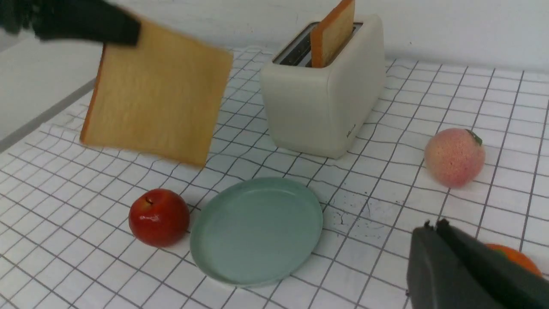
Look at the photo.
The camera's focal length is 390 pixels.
Should the camera pan left to bring the red apple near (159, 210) to the centre of the shot? Answer in JSON.
Answer: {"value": "yes"}
If the red apple gets towed away from the middle of the image, which side goes first, left or right? Answer in JSON.
Answer: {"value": "left"}
